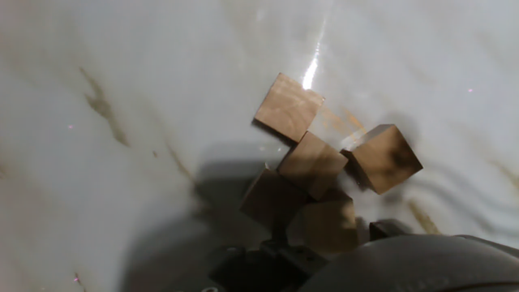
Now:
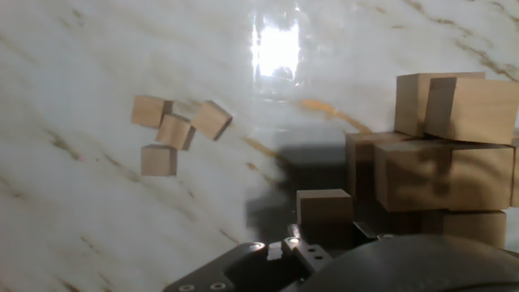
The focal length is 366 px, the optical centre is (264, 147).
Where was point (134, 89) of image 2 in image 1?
[262, 63]
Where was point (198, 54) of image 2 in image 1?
[388, 46]
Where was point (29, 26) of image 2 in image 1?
out of view
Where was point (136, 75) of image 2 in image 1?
[275, 43]
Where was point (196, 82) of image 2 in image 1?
[368, 88]
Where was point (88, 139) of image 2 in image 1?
[154, 115]
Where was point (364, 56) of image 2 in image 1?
out of view
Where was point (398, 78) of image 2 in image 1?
out of view
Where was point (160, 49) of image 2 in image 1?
[330, 16]
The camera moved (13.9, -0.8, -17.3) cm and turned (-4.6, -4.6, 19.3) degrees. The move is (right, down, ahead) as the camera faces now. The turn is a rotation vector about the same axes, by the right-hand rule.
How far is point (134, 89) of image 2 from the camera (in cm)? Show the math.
In image 1: (262, 63)
Lens distortion: small
With the camera's turn undone = (262, 63) rotated by (4.6, 4.6, -19.3) degrees = (258, 33)
Parallax in x = 258 − 134 = 124 px
Pixels from centre = 258 − 264 = -6 px
Depth = (focal length × move right − pixels from centre × move ahead) / parallax = (366 × 13.9 − (-6) × (-17.3)) / 124 = (5087.4 − 103.8) / 124 = 4983.6 / 124 = 40.2 cm
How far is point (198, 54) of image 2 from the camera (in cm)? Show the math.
In image 1: (388, 46)
Lens distortion: small
With the camera's turn undone = (388, 46) rotated by (4.6, 4.6, -19.3) degrees = (377, -32)
Parallax in x = 377 − 198 = 179 px
Pixels from centre = 377 − 264 = 113 px
Depth = (focal length × move right − pixels from centre × move ahead) / parallax = (366 × 13.9 − 113 × (-17.3)) / 179 = (5087.4 − (-1954.9)) / 179 = 7042.3 / 179 = 39.3 cm
